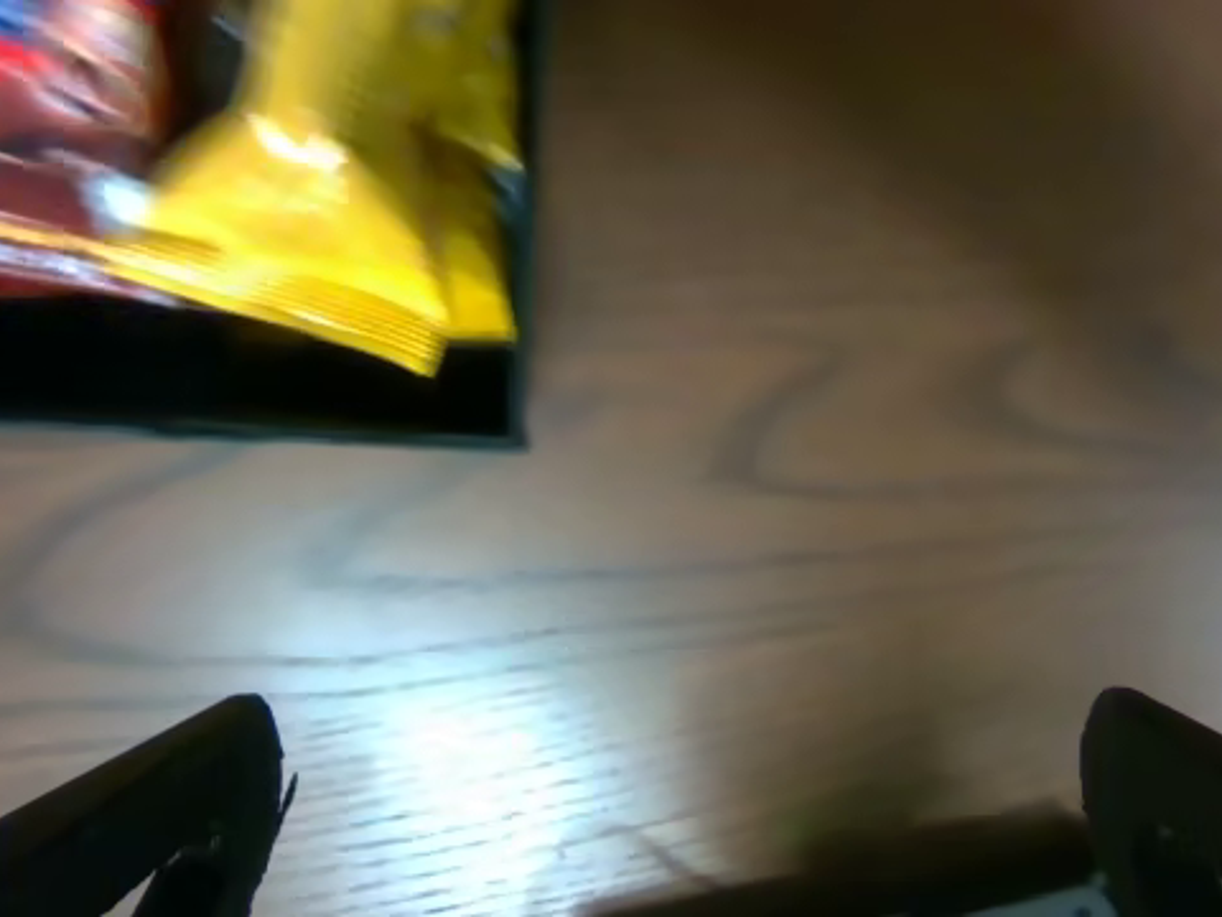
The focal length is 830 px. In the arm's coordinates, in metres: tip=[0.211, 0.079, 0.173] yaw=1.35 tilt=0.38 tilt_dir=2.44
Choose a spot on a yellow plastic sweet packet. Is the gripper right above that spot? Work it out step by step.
Yellow plastic sweet packet: at (281, 217)
Spot straight below the gripper: (567, 507)
Gap right in the picture ≈ -0.062 m
Gap up in the picture ≈ 0.075 m
Picture right, in the arm's axes = (cos(yaw), sin(yaw)) = (cos(1.35), sin(1.35)) = (0.219, 0.976)
Picture up, in the arm's axes = (-sin(yaw), cos(yaw)) = (-0.976, 0.219)
Move = gap right * picture right + gap up * picture up = -0.062 * (0.219, 0.976) + 0.075 * (-0.976, 0.219) = (-0.087, -0.044) m
Goal = tip + move = (0.211, 0.079) + (-0.087, -0.044) = (0.124, 0.035) m
Distance to move = sqrt((-0.087)^2 + (-0.044)^2) = 0.097 m
Lined up (within 0.02 m)? 0.097 >= 0.02, so no
